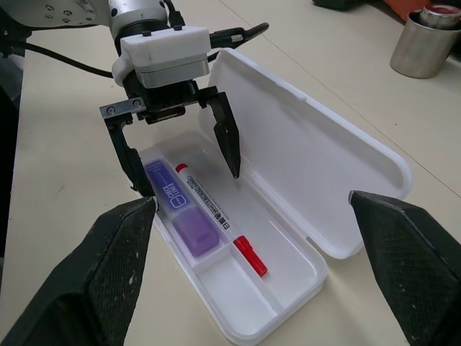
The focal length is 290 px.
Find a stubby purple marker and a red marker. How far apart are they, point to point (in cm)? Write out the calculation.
Stubby purple marker: at (192, 225), depth ~ 22.2 cm
Red marker: at (204, 198), depth ~ 24.9 cm
Difference in the image plane ~ 2.0 cm
Depth difference = 24.9 - 22.2 = 2.7 cm
Distance = sqrt(difference in the image plane**2 + depth difference**2) = sqrt(2.0**2 + 2.7**2) = 3.4 cm
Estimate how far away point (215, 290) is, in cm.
21.7
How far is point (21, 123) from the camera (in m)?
0.33
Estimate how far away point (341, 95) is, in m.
0.41
